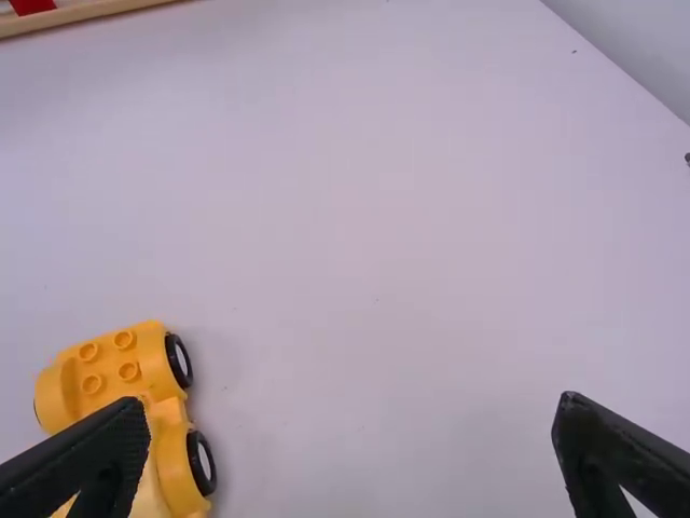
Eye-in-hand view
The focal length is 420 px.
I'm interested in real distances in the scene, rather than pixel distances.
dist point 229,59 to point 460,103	7 inches
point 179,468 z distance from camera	6 inches
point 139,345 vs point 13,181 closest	Point 139,345
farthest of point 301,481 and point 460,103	Point 460,103
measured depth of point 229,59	13 inches
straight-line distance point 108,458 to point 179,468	3 inches
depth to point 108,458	3 inches
